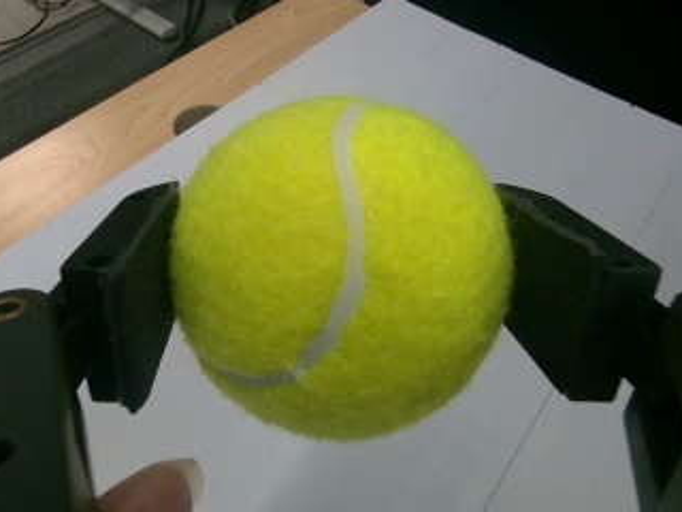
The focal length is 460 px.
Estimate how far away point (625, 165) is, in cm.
34.9
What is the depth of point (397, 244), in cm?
7.8
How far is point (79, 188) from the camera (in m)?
0.35
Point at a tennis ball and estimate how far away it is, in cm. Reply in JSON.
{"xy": [339, 259], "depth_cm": 7.8}
